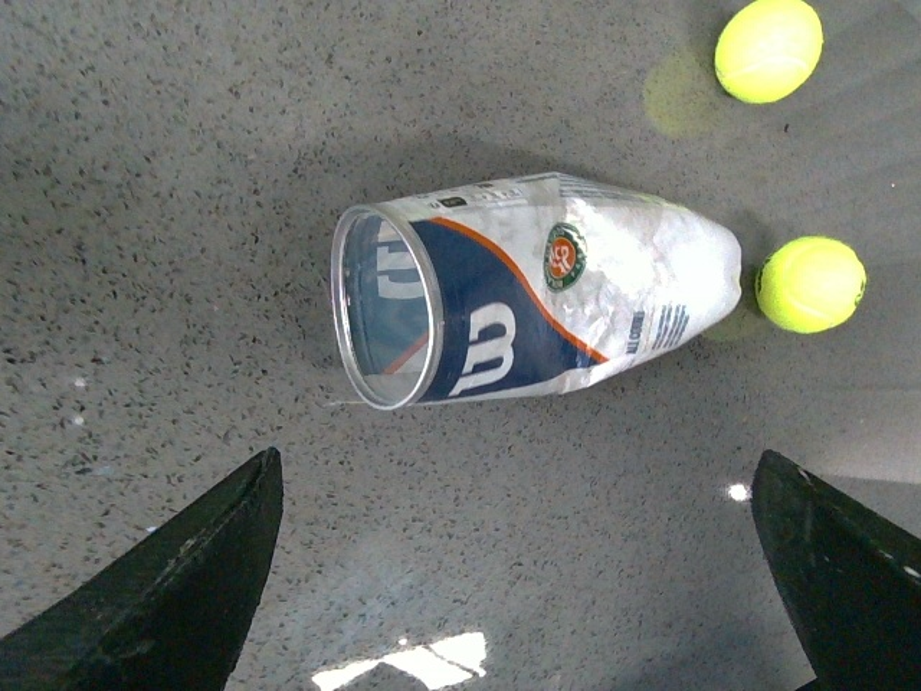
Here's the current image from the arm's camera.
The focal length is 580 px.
Query: How far should you strafe to line up with the can? Reply in plain English.
Result: Probably 1.8 centimeters to the right.
Query: What distance lies between the yellow-green felt tennis ball at pixel (769, 49) and the tips of the gripper? Reply in plain English.
Result: Something like 39.4 centimeters.
Query: Compute the distance along the gripper's forward axis from the finger tips to the can. Reply in plain English.
Result: Still 11.3 centimeters.
